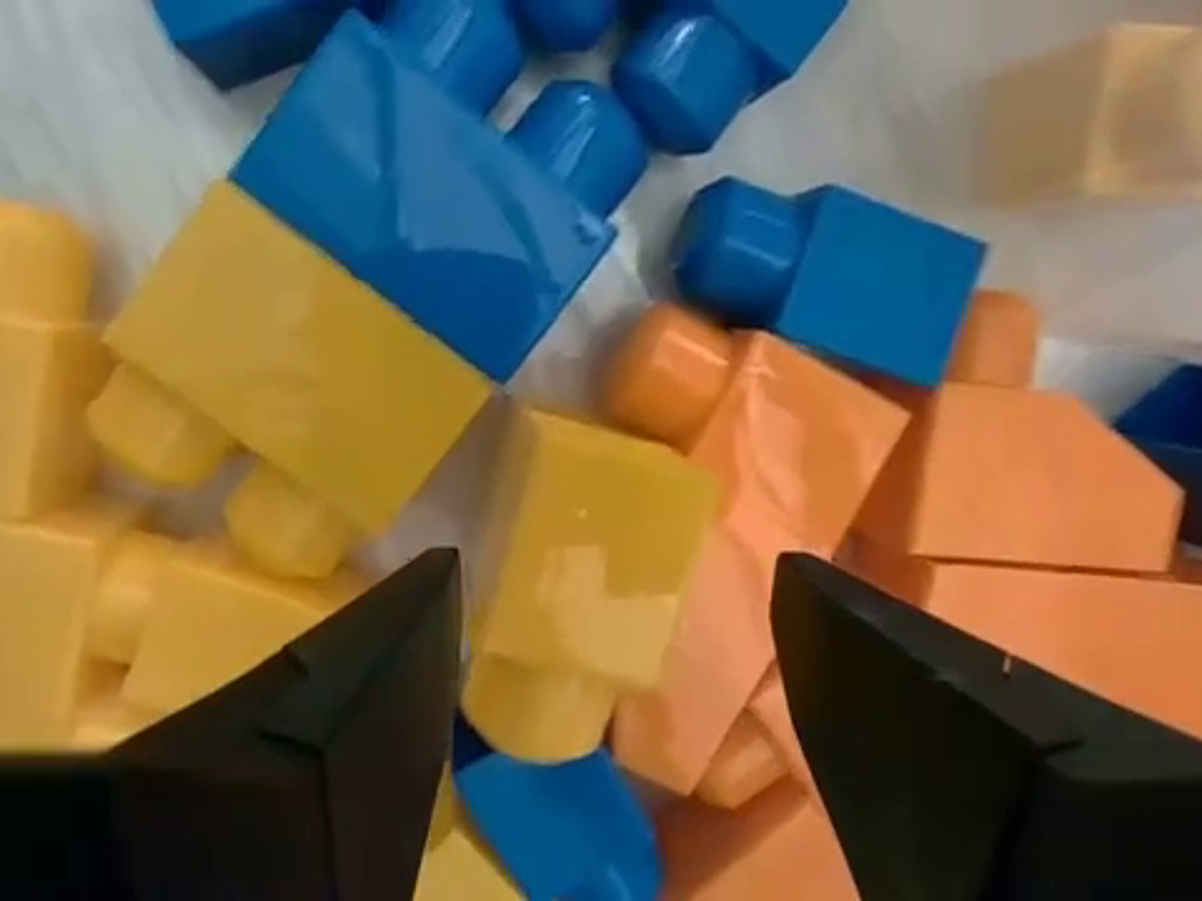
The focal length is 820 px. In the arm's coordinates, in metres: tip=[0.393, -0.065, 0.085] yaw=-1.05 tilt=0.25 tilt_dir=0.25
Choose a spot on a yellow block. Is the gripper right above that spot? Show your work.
Yellow block: pixel (589, 581)
Spot straight below the gripper: (602, 551)
Error right in the picture: about -0.002 m
Error up in the picture: about -0.005 m
Picture right, in the arm's axes = (cos(yaw), sin(yaw)) = (cos(-1.05), sin(-1.05)) = (0.498, -0.867)
Picture up, in the arm's axes = (-sin(yaw), cos(yaw)) = (0.867, 0.498)
Move = error right * picture right + error up * picture up = -0.002 * (0.498, -0.867) + (-0.005) * (0.867, 0.498) = (-0.005, -0.001) m
New position = tip + move = (0.393, -0.065) + (-0.005, -0.001) = (0.388, -0.066) m
Length of the move = sqrt((-0.005)^2 + (-0.001)^2) = 0.005 m
Lined up (within 0.02 m)? 0.005 < 0.02, so yes
